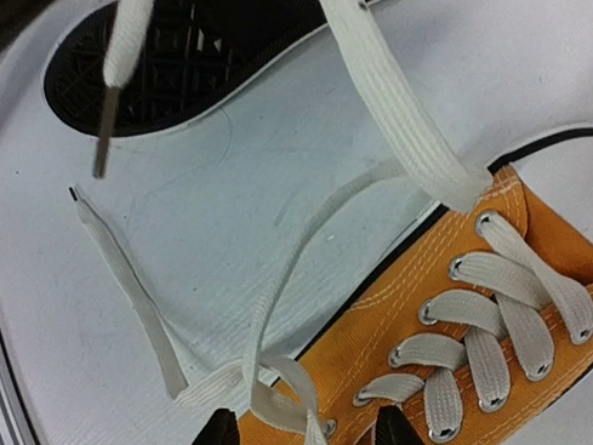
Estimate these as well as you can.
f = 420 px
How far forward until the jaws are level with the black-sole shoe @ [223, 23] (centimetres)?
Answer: 15.6 centimetres
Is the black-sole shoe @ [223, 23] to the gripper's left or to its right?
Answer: left
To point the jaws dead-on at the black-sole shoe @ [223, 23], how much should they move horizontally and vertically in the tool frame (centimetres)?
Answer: 4.5 centimetres left and 8.7 centimetres up
